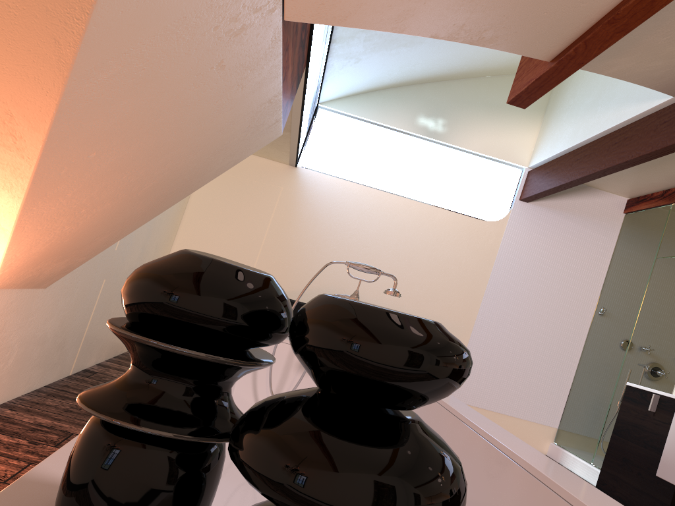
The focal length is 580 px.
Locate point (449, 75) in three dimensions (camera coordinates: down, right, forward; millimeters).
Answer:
(-1829, 1016, 5314)

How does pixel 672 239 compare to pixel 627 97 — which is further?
pixel 672 239

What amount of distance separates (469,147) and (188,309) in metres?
5.37

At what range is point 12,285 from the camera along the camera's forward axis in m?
2.32

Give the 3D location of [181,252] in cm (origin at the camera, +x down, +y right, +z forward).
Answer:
(-2, -11, 41)

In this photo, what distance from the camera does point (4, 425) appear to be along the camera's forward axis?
7.91 ft

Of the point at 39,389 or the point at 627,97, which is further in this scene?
the point at 627,97

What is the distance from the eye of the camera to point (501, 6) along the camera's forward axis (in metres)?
1.88

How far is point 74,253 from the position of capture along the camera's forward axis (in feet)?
8.08

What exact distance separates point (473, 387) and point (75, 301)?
3.58 m

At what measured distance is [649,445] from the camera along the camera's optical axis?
2.11 metres

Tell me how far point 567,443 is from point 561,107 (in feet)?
9.80

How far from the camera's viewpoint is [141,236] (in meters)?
4.02

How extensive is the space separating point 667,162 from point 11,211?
175 inches

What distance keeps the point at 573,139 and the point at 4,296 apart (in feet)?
13.6

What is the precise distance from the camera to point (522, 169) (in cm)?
548

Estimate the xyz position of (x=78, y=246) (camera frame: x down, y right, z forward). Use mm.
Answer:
(-121, -1063, 2395)

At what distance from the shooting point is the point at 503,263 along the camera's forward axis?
213 inches

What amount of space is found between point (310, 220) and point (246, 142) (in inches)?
107

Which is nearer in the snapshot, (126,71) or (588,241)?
(126,71)

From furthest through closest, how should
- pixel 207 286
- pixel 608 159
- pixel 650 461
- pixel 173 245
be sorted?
pixel 173 245 → pixel 608 159 → pixel 650 461 → pixel 207 286

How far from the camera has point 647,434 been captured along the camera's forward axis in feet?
7.01

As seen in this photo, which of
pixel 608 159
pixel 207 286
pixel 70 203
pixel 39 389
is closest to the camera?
pixel 207 286
